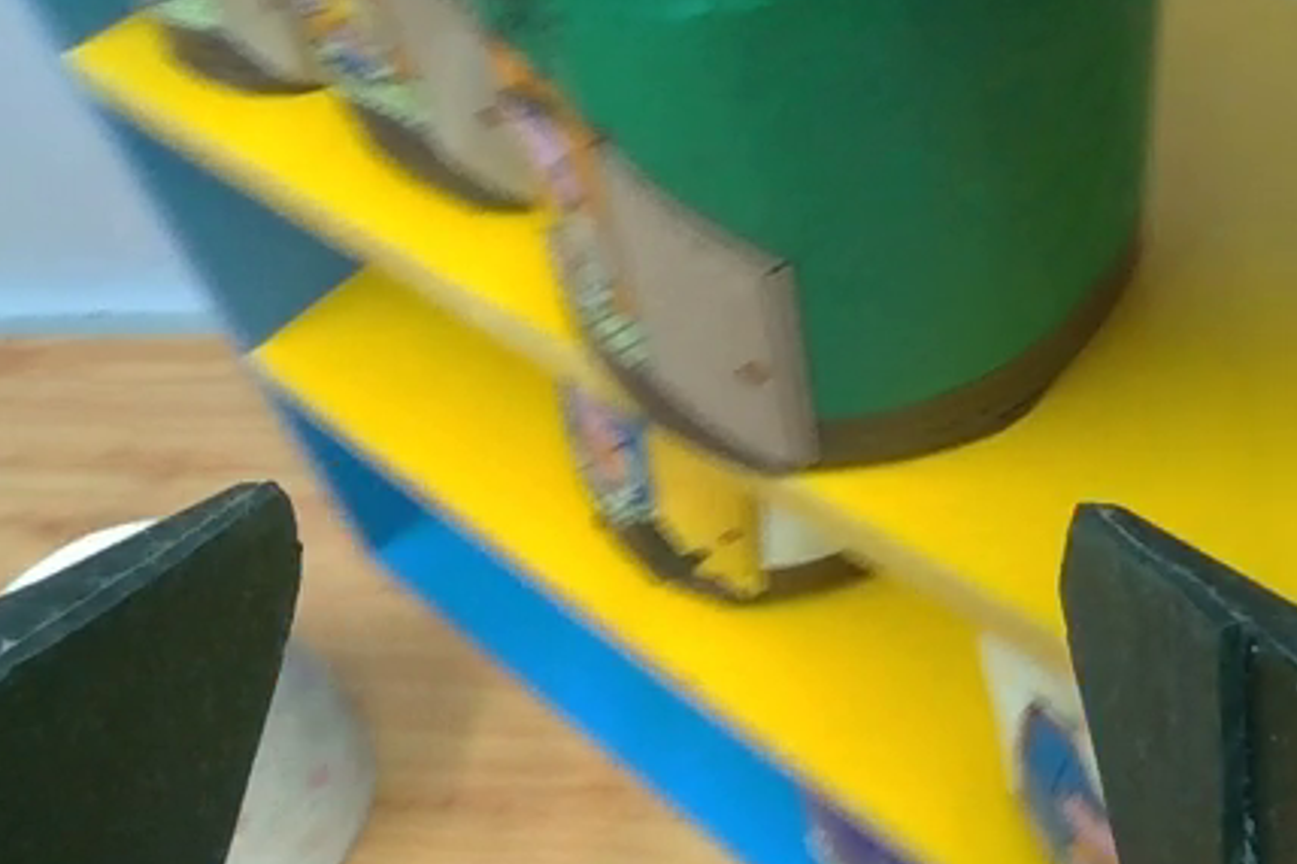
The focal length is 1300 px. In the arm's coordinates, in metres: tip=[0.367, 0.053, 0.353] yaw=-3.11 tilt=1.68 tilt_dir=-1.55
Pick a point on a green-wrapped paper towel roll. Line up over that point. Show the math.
Green-wrapped paper towel roll: pixel (831, 83)
Spot straight below the gripper: (766, 802)
Gap right in the image ≈ 0.024 m
Gap up in the image ≈ 0.050 m
Image right, in the arm's axes = (cos(yaw), sin(yaw)) = (cos(-3.11), sin(-3.11)) = (-1.000, -0.032)
Image up, in the arm's axes = (-sin(yaw), cos(yaw)) = (0.032, -1.000)
Move = gap right × image right + gap up × image up = 0.024 × (-1.000, -0.032) + 0.050 × (0.032, -1.000) = (-0.022, -0.051) m
Goal = tip + move = (0.367, 0.053) + (-0.022, -0.051) = (0.345, 0.002) m
Length of the move = √((-0.022)² + (-0.051)²) = 0.056 m
Lined up to begin with (within 0.02 m)? 0.056 ≥ 0.02, so no
